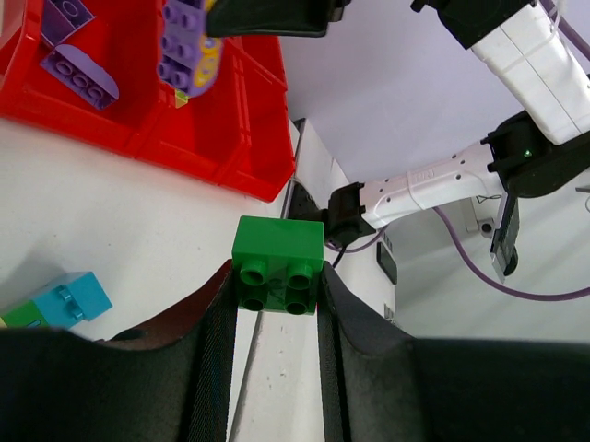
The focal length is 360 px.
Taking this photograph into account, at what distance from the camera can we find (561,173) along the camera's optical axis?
41.8 centimetres

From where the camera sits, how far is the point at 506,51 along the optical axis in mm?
320

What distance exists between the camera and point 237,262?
0.411 feet

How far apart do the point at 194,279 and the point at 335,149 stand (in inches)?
21.34

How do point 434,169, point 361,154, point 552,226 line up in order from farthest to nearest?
point 552,226 > point 361,154 > point 434,169

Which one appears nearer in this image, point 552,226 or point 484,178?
point 484,178

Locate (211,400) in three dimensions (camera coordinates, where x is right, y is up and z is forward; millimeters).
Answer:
(-20, -43, 88)

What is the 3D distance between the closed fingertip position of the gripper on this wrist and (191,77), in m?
0.136

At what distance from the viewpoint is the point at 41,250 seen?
0.966ft

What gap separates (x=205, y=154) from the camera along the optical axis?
46.7cm

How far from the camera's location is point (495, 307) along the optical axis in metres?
1.516

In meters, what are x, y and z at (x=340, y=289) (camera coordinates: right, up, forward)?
(0.014, -0.020, 0.110)

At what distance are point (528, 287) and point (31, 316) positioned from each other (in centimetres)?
156.4

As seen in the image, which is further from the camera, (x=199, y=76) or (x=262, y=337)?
(x=262, y=337)

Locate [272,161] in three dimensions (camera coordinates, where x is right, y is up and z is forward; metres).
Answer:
(-0.033, 0.095, 0.556)

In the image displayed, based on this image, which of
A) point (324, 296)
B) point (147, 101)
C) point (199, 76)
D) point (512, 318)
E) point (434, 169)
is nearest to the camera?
point (324, 296)

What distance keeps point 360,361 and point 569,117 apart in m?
0.434

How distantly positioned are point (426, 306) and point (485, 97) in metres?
1.083

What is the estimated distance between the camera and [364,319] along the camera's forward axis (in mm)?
88

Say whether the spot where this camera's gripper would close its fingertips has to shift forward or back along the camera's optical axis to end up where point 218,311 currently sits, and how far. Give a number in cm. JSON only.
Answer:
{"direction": "back", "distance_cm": 5.1}

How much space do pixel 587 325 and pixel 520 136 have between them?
4.980 ft

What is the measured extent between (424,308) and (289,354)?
120.3 cm

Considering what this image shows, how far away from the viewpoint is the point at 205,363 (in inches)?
3.14

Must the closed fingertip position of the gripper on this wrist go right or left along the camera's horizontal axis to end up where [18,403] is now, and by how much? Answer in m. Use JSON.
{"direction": "left", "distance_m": 0.018}

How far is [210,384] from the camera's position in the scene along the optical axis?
0.086m

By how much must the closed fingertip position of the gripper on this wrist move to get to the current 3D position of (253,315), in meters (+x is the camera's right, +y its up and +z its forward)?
(-0.051, -0.111, 0.355)
